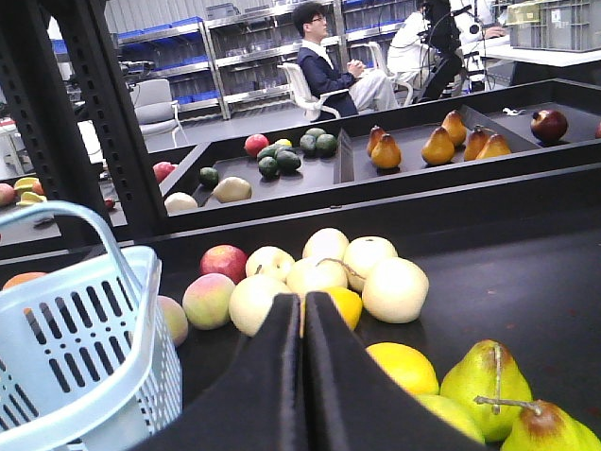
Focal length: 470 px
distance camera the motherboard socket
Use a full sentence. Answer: I'd need a view that shows the motherboard socket, and this one doesn't.
Using depth, how far is the surface at [349, 329] from the surface at [154, 221]? Tell me briefly. Answer: Estimated: 832 mm.
Tell me the distance from the viewpoint to the basket. Tell me briefly. Answer: It's 523 mm away.
